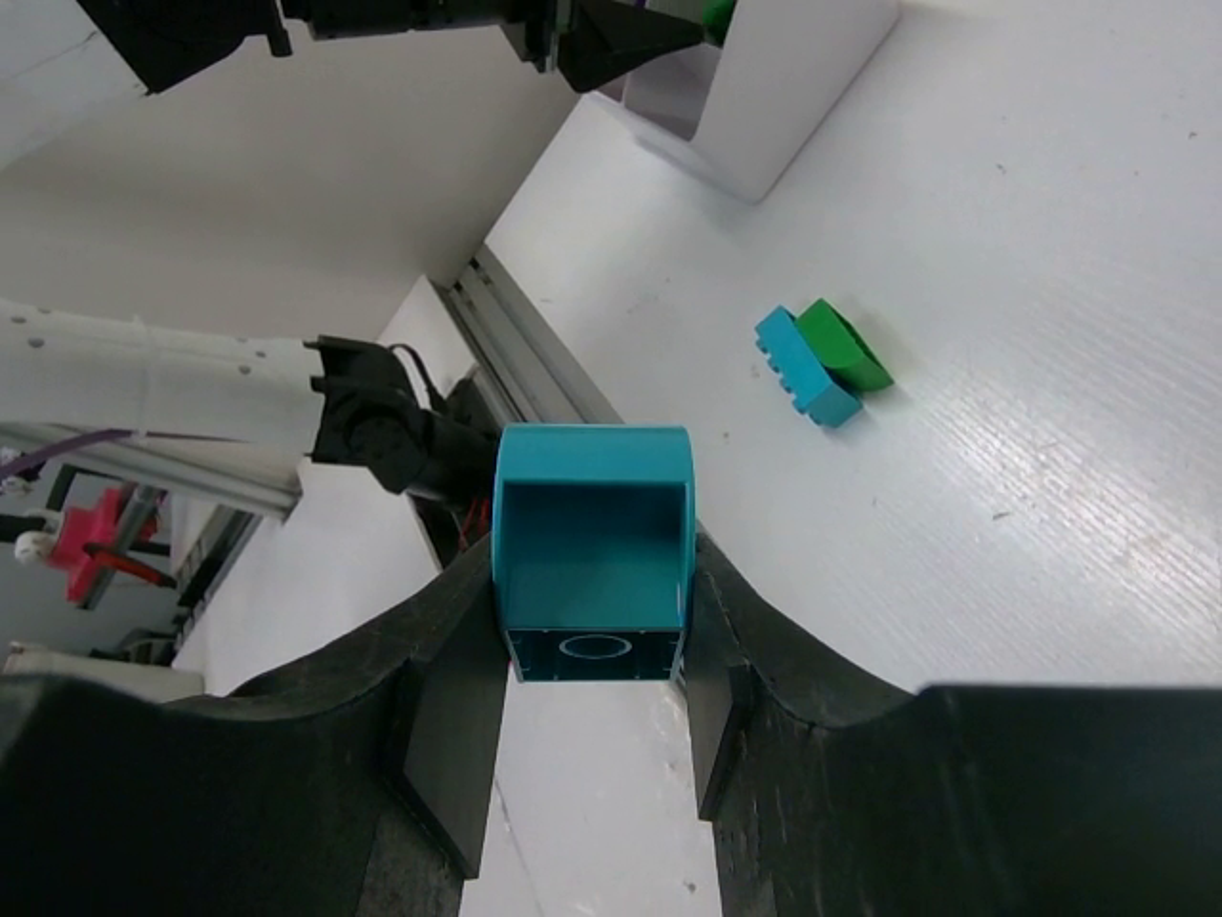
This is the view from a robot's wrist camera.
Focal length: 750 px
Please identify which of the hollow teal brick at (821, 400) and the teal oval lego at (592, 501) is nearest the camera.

The teal oval lego.

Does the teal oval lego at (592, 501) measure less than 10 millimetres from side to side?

No.

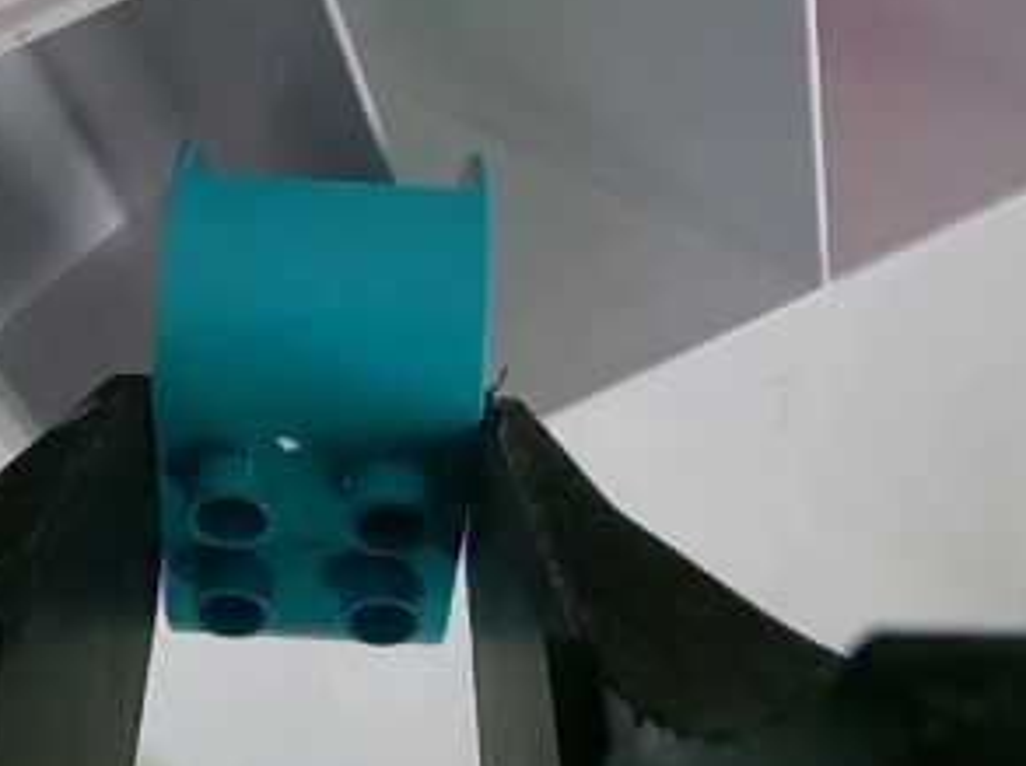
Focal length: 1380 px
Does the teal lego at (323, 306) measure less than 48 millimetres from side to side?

Yes.

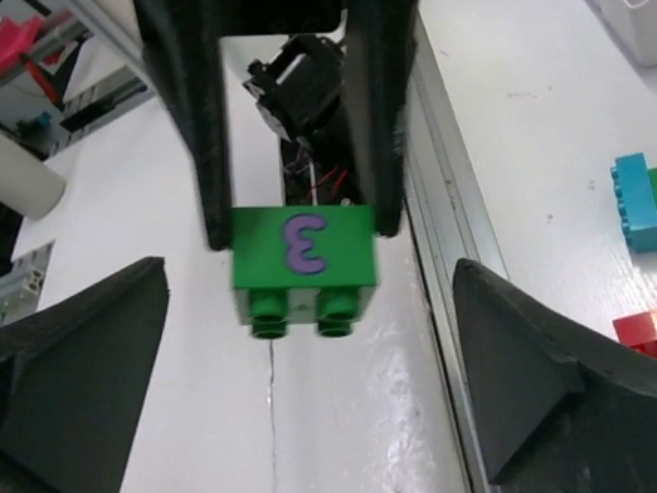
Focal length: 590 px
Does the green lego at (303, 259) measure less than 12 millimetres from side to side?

No.

